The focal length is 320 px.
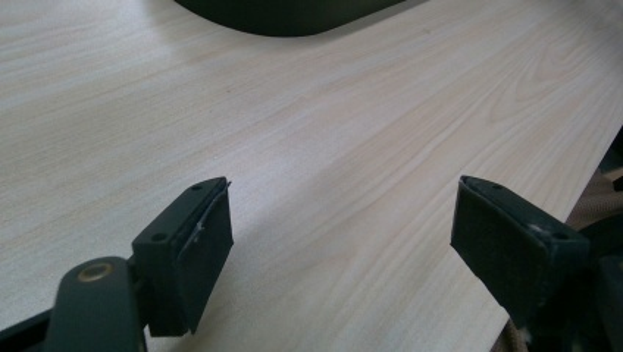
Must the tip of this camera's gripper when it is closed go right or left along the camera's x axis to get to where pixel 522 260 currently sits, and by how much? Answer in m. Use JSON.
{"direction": "right", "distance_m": 0.037}

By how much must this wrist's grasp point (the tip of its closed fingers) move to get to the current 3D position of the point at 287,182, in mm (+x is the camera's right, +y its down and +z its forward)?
(-21, -5, 32)

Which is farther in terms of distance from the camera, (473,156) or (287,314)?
(473,156)

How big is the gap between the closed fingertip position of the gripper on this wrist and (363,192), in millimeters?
45

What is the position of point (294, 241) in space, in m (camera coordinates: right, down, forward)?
(-0.007, 0.027, 0.134)

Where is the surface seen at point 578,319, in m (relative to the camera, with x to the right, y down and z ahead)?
(0.053, 0.028, 0.063)

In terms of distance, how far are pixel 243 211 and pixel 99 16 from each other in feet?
0.395

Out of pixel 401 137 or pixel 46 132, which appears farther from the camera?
pixel 401 137

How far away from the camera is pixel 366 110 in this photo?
0.591ft

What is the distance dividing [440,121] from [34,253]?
0.202 m

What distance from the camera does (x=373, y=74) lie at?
195mm

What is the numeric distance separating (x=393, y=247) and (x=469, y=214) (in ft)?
0.208

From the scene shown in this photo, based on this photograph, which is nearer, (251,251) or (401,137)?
(251,251)

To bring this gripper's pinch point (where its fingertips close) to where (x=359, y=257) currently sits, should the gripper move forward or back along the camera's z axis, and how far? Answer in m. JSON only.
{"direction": "forward", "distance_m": 0.026}

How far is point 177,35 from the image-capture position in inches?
6.41

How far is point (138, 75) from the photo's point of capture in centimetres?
14.7

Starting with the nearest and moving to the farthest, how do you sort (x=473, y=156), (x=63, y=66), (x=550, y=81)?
1. (x=63, y=66)
2. (x=473, y=156)
3. (x=550, y=81)

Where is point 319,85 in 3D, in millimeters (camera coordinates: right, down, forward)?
(4, -51, 178)

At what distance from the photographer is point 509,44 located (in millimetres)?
261

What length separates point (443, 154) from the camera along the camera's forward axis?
7.19 inches

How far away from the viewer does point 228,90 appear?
0.158 meters

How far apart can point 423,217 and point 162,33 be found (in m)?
0.162

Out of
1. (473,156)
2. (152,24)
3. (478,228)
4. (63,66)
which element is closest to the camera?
(478,228)

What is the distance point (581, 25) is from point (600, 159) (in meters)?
0.182

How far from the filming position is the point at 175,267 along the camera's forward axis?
65 millimetres

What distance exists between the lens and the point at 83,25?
149mm

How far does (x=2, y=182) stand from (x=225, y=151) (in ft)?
0.258
